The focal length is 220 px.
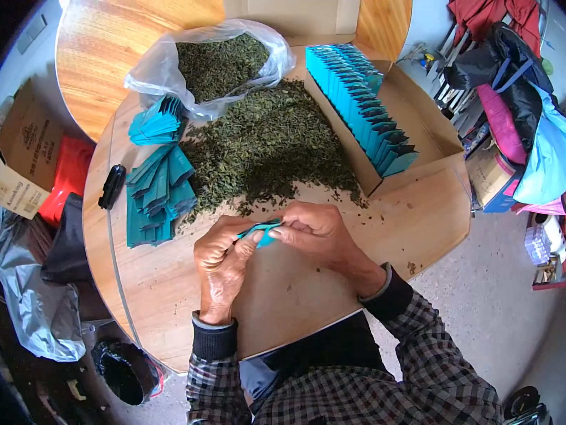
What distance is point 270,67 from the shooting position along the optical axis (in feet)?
1.51

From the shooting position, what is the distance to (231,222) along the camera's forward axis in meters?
0.28

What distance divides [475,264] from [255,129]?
162.0cm

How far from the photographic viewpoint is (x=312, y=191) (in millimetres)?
408

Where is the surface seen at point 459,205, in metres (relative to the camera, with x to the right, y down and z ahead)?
(0.421, -0.021, 0.397)

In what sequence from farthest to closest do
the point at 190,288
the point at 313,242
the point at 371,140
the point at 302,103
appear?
the point at 302,103 > the point at 190,288 > the point at 371,140 > the point at 313,242

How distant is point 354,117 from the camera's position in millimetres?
332

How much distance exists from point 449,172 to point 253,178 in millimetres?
469

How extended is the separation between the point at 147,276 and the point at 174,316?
3.80 inches

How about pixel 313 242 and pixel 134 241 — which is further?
pixel 134 241

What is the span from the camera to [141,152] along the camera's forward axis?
1.436 ft

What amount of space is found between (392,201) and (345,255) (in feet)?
0.68

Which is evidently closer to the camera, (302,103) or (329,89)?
(329,89)

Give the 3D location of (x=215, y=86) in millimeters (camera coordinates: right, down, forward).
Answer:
(-165, -299, 437)

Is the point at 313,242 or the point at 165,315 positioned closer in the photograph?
the point at 313,242

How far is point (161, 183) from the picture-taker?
1.166 ft

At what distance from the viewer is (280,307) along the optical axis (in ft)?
1.14

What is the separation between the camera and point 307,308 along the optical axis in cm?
34.6

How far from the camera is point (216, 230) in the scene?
0.27 meters

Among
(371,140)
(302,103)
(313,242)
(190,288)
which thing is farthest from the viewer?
(302,103)

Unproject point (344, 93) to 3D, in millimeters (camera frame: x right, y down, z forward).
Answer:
(103, -211, 332)

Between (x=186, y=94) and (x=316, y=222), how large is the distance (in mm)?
393

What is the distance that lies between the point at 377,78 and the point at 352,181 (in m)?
0.22
